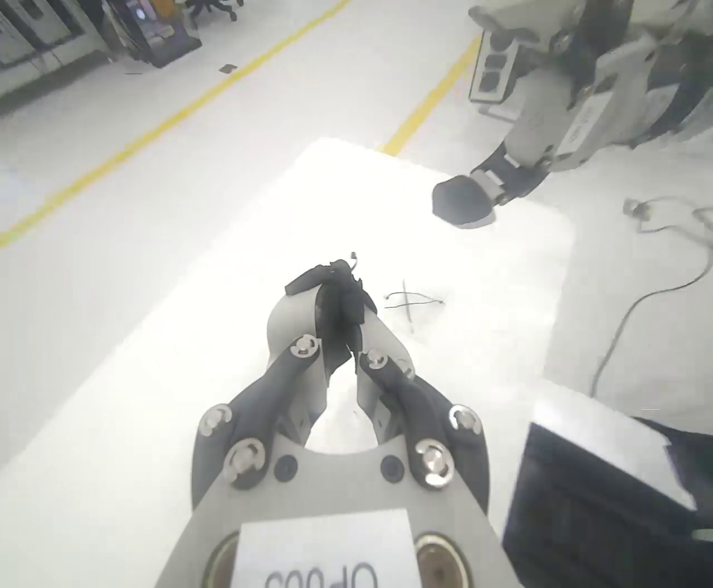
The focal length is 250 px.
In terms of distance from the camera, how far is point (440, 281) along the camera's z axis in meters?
0.438

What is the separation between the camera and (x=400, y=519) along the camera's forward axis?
52mm

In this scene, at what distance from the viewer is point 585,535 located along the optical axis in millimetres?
514

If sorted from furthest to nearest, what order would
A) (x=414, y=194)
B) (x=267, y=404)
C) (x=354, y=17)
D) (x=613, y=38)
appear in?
(x=354, y=17) > (x=414, y=194) > (x=613, y=38) > (x=267, y=404)

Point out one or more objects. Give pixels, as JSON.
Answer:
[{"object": "zip tie", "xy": [353, 257]}]

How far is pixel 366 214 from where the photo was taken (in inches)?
20.02

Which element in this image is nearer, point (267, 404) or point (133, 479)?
point (267, 404)

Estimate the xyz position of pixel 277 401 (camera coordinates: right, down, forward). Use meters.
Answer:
(-0.020, 0.034, 0.076)

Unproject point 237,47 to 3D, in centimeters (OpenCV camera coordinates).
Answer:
(-92.8, -215.3, 218.7)

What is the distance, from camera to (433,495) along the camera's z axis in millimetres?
56

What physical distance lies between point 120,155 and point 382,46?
7.316ft

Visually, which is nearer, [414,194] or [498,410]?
[498,410]

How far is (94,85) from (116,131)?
0.687 meters

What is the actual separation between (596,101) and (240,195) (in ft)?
5.203

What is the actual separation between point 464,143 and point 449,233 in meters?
1.489

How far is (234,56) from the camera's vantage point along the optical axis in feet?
6.955

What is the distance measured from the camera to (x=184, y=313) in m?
0.428

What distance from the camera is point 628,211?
4.238 feet
